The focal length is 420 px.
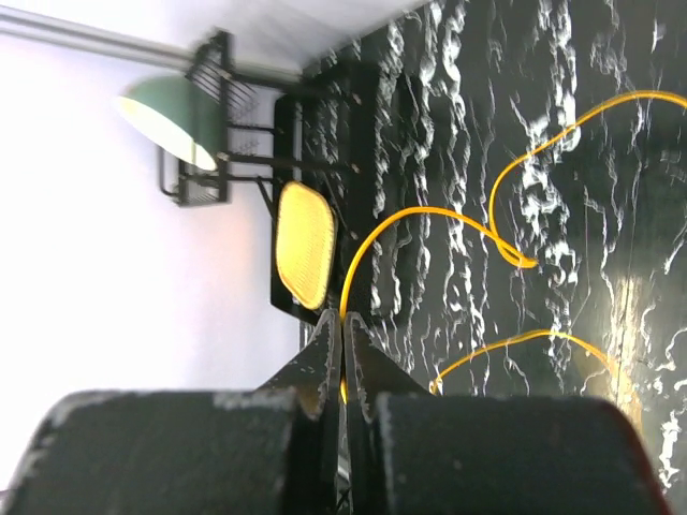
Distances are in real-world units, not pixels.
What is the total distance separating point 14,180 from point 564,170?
2.433 feet

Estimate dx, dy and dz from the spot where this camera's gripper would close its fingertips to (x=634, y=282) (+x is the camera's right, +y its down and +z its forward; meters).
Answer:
(0.255, -0.001, 0.218)

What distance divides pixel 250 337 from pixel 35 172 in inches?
18.32

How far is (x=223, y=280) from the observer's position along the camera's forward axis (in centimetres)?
82.1

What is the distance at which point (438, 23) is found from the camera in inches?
20.90

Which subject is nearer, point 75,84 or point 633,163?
point 633,163

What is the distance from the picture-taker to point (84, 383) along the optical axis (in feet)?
2.32

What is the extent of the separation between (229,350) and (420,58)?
63.1 cm

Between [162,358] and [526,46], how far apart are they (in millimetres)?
749

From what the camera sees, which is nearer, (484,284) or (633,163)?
(633,163)

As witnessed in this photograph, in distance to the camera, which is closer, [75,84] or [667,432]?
[667,432]

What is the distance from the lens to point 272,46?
706 mm

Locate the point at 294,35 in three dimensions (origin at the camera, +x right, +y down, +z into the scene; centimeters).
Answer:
(-8.4, -35.9, 66.2)

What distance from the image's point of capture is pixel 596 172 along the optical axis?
38.9 cm

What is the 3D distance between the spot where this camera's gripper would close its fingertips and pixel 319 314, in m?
0.58

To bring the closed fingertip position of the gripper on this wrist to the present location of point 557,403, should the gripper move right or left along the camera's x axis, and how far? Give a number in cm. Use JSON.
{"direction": "right", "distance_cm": 1.9}

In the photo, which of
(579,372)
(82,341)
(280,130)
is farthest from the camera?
(280,130)

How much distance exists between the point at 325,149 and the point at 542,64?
0.41 m

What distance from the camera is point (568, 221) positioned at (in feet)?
1.35

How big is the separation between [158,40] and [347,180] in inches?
15.82

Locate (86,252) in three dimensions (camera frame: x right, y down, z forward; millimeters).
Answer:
(-429, -15, 684)

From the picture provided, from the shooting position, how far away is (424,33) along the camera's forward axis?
0.55m

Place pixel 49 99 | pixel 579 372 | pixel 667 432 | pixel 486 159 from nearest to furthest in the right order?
1. pixel 667 432
2. pixel 579 372
3. pixel 486 159
4. pixel 49 99

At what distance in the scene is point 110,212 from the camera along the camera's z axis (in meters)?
0.70

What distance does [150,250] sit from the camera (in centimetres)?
73.9

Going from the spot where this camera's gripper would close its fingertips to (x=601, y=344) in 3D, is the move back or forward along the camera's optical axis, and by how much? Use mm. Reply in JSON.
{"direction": "forward", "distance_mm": 243}

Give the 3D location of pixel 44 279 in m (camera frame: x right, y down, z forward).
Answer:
(-0.479, 0.027, 0.656)
